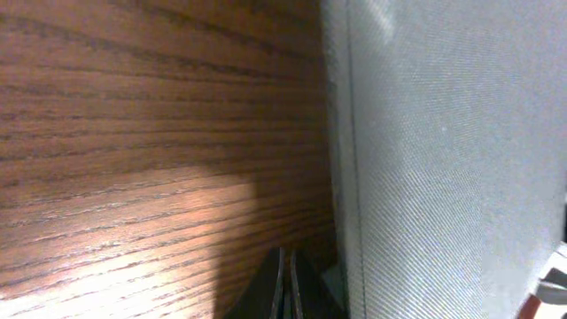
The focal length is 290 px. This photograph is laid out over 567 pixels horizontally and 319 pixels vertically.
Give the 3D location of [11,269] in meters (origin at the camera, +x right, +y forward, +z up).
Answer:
(-0.080, 0.083, -0.032)

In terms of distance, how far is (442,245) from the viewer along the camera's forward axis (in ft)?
0.311

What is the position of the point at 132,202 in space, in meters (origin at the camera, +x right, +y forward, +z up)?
(-0.054, 0.100, -0.015)

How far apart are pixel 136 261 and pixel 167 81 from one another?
66 mm

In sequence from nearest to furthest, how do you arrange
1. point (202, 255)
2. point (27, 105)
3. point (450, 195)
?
point (27, 105) < point (450, 195) < point (202, 255)

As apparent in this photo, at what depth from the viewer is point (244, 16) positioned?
112 millimetres

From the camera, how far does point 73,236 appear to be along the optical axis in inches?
3.56

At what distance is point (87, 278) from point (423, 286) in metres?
0.108

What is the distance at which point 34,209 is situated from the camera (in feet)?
0.271

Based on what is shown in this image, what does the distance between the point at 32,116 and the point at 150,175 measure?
0.036 meters

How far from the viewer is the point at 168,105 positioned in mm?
101

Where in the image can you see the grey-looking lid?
(443, 133)

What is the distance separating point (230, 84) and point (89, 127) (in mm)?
51

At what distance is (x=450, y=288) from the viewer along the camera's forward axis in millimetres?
97

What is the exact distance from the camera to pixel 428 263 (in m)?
0.089

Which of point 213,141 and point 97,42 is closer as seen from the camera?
point 97,42

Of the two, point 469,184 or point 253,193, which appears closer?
point 469,184

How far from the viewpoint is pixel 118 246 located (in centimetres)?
9.9
